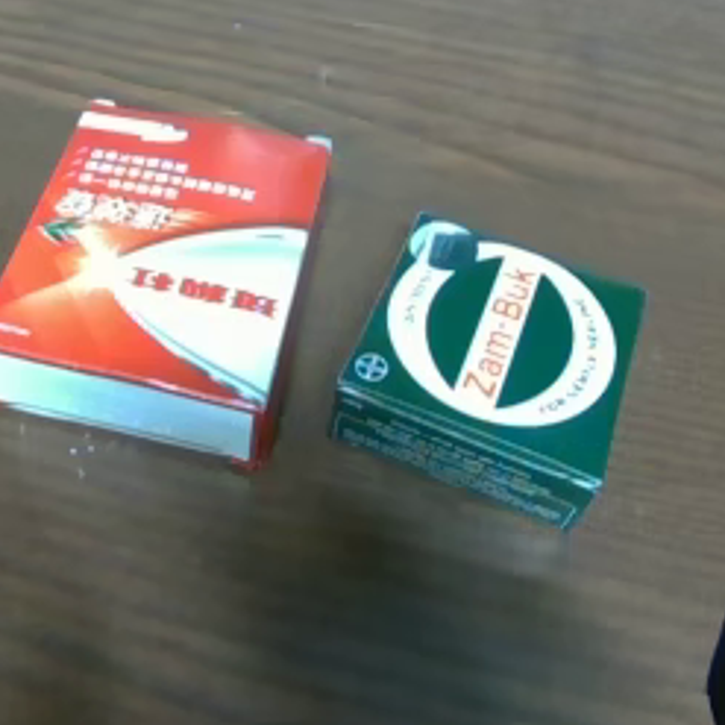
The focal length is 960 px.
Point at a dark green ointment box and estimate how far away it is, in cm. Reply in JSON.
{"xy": [488, 359], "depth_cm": 22.7}
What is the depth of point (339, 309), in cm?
26.8
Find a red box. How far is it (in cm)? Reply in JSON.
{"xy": [130, 336], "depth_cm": 22.3}
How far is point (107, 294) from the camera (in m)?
0.229
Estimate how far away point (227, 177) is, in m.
0.253
